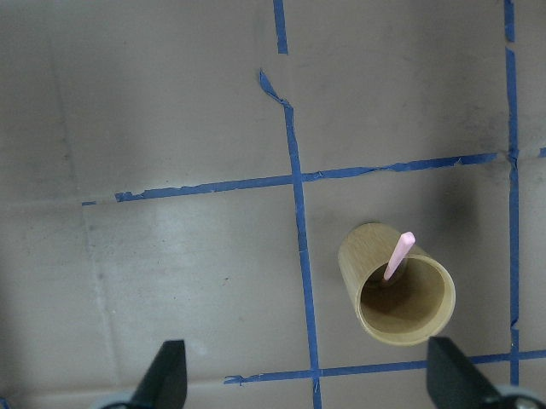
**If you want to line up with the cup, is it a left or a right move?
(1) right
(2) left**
1

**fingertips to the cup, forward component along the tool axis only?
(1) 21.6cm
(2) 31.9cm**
1

